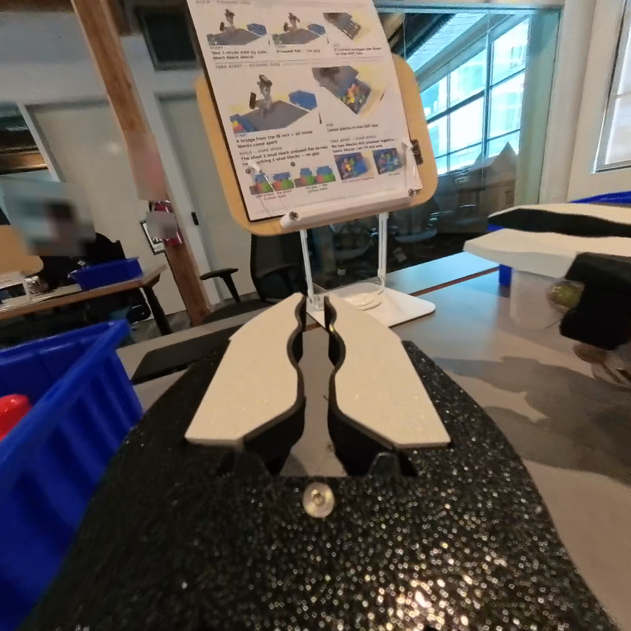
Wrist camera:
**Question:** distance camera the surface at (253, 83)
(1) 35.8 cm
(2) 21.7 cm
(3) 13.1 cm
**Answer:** 1

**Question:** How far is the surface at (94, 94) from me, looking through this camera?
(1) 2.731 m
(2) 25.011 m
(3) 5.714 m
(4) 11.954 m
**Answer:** 1

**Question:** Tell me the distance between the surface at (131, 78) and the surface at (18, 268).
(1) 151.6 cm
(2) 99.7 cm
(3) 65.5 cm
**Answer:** 1

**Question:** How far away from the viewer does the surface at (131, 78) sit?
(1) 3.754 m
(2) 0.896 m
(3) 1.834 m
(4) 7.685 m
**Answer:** 3

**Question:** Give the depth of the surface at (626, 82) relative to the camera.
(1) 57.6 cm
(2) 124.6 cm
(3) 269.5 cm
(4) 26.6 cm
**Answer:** 3

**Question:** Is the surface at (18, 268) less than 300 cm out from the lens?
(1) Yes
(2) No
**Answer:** 1

